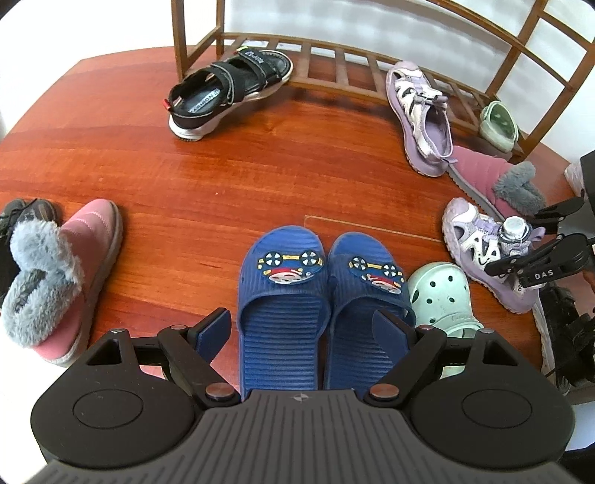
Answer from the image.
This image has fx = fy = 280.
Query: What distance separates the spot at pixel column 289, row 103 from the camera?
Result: 16.9 inches
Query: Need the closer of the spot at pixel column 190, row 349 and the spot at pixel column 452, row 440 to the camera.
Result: The spot at pixel column 452, row 440
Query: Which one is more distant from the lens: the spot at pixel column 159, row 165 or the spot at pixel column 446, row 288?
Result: The spot at pixel column 159, row 165
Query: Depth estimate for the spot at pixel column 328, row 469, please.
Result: 1.5 inches
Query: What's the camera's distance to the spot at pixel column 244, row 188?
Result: 13.0 inches
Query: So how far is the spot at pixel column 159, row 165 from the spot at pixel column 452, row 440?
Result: 15.6 inches
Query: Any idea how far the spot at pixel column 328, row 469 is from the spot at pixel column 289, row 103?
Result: 19.0 inches
